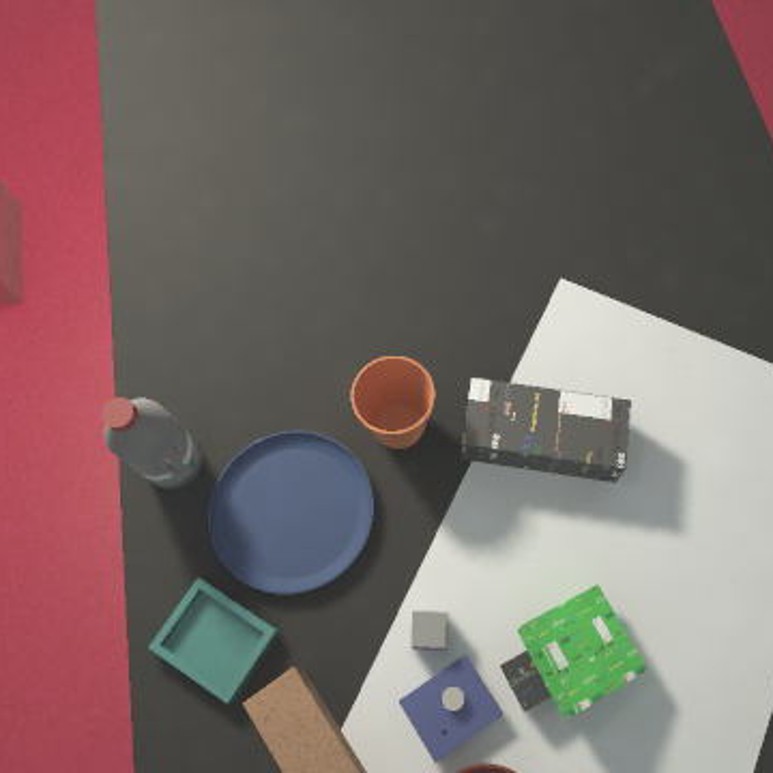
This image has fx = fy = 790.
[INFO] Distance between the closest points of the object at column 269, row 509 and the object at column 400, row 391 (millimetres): 31
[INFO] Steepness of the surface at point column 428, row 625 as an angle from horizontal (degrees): 0
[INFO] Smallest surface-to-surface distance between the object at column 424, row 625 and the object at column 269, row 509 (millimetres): 82
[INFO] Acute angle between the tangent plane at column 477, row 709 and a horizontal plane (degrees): 0
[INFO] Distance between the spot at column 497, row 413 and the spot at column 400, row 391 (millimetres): 115
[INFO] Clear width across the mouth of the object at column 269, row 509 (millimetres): 173
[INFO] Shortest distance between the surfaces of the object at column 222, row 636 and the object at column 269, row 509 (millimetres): 21
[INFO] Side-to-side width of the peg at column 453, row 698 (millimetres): 22
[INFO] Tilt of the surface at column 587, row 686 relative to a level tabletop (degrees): 21
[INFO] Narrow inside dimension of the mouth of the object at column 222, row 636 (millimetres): 65
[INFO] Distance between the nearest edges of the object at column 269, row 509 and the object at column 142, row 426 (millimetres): 30
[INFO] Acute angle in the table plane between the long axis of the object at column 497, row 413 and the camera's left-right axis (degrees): 11
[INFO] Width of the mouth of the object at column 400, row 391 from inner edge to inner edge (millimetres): 80
